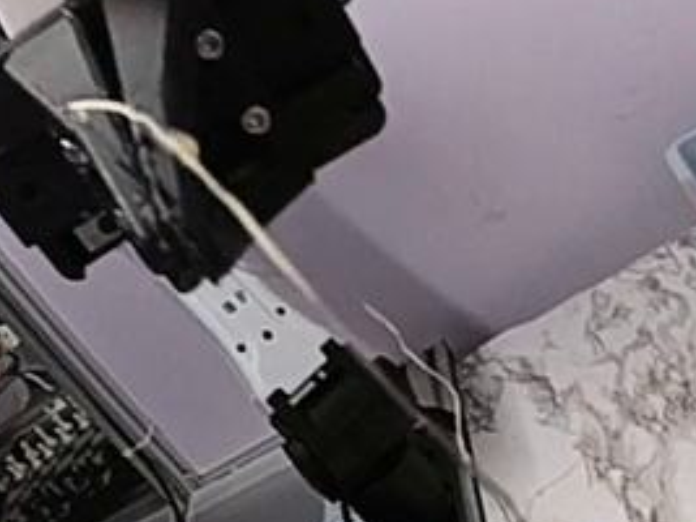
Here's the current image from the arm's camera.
What's the distance from my viewpoint to the surface at x=473, y=429? -> 68.3 cm
what is distance of the surface at x=100, y=491 to the camera -> 94.8 cm
Give me the range from the camera to the surface at x=616, y=277. -> 73.8 cm
Please identify which of the surface at x=499, y=118 and the surface at x=215, y=460 is nearest the camera. -> the surface at x=499, y=118
Which has more distance from the camera: the surface at x=131, y=11 or the surface at x=116, y=429? -> the surface at x=116, y=429
Determine the distance from the surface at x=215, y=460 to the surface at x=116, y=429. -> 10.3 cm
